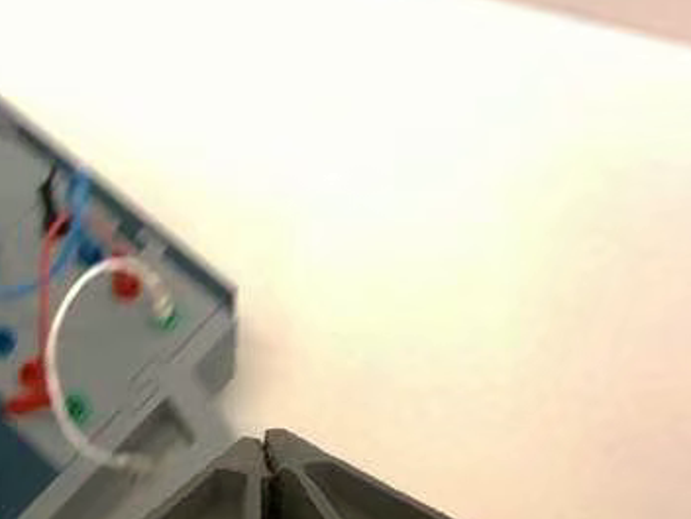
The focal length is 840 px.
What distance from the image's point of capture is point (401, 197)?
0.50 m

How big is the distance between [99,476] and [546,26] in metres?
0.41

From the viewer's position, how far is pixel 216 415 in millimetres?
342

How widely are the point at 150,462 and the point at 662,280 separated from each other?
304 mm

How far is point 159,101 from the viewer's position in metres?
0.51

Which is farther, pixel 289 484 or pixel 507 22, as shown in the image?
pixel 507 22

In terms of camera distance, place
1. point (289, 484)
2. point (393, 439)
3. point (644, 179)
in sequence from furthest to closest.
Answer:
point (644, 179) > point (393, 439) > point (289, 484)

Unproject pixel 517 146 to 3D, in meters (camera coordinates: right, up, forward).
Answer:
(0.100, 0.066, 0.525)

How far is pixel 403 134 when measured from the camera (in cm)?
52.0

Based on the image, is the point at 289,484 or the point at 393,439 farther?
the point at 393,439

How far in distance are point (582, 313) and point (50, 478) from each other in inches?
11.79

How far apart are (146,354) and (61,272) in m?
0.06

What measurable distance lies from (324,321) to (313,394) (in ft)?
0.14

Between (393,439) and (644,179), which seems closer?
(393,439)

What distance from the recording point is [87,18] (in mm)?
533

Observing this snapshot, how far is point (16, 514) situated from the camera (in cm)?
31.3

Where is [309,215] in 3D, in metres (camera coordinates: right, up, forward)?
(-0.022, 0.025, 0.488)

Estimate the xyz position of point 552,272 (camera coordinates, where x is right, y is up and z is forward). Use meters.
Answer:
(0.113, -0.008, 0.490)

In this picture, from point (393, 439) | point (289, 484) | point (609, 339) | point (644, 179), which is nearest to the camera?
point (289, 484)

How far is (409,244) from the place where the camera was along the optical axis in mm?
487

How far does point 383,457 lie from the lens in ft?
1.41

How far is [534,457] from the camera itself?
1.447ft
